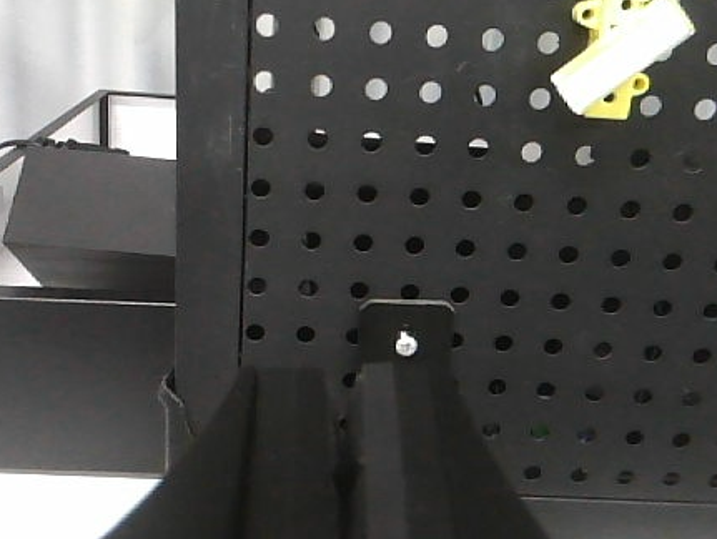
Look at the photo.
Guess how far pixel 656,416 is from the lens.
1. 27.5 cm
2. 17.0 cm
1
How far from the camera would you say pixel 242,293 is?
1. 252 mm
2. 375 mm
1
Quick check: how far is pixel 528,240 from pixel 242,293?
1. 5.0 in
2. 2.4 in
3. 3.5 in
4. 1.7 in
3
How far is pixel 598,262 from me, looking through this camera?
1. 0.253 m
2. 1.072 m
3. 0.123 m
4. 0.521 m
1
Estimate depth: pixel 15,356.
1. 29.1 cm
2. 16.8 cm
1
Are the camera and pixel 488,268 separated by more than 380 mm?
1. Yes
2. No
2
